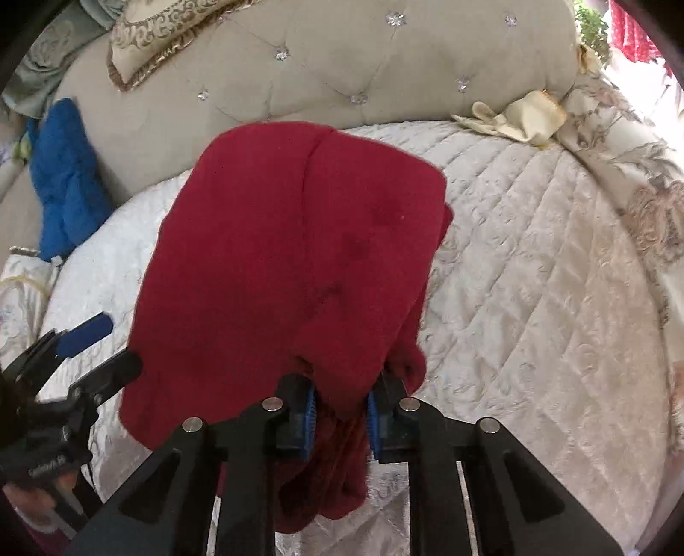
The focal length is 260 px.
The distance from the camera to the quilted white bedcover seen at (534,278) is 14.7 centimeters.
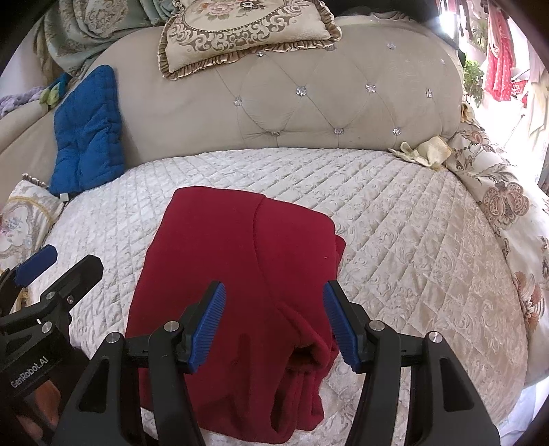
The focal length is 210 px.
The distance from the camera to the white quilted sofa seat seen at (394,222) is 27.5 centimeters.
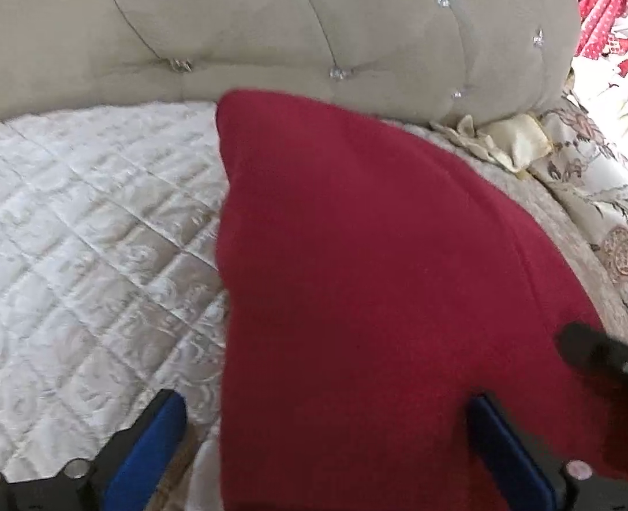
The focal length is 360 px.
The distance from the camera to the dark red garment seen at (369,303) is 10.5 centimeters.
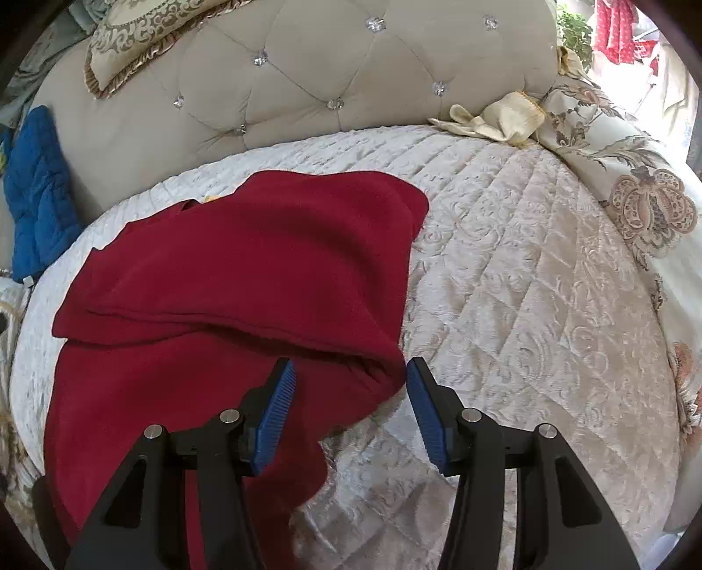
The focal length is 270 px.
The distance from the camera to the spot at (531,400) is 11.2 centimeters.
